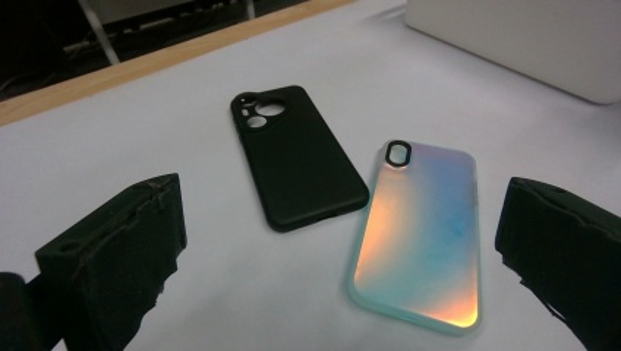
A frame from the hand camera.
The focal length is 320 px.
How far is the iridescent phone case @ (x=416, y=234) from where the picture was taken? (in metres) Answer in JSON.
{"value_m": 0.215}
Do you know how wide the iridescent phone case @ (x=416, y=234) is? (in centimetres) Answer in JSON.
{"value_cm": 7.7}
